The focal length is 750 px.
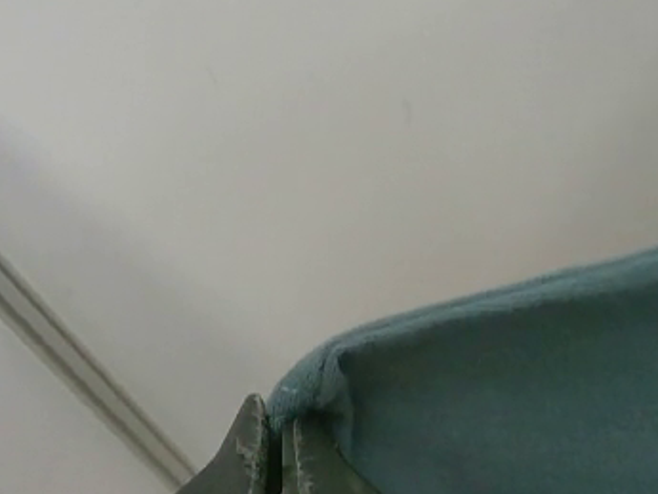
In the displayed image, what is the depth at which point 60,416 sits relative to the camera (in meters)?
0.675

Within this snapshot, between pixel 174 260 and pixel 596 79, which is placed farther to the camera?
pixel 174 260

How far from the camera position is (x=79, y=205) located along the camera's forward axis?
2.069ft

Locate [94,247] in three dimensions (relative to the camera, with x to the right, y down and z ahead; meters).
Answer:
(-0.207, 0.000, 0.655)

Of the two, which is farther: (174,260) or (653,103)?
(174,260)

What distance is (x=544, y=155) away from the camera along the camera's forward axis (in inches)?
24.59

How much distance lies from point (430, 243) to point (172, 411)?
0.329 m

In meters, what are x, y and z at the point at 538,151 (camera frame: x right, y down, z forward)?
(0.170, -0.076, 0.623)

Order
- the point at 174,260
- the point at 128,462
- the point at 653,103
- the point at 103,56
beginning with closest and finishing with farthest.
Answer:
1. the point at 103,56
2. the point at 653,103
3. the point at 174,260
4. the point at 128,462

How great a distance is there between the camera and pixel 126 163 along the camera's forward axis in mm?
611

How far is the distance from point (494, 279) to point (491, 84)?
190 millimetres

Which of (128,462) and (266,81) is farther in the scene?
(128,462)

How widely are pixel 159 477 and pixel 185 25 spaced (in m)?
0.480

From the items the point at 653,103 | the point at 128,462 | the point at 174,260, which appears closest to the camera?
the point at 653,103

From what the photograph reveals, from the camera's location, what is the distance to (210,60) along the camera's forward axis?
0.567 m

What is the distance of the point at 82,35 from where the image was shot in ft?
1.808

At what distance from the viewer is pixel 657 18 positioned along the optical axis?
566 mm

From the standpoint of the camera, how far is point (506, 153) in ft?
2.040

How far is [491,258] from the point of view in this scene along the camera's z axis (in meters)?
0.682

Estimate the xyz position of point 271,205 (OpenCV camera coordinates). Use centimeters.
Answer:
(-4.9, -3.5, 64.0)

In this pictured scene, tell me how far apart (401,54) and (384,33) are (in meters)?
0.020

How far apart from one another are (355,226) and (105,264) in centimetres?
22.6

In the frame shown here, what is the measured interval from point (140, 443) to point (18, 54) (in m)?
0.407
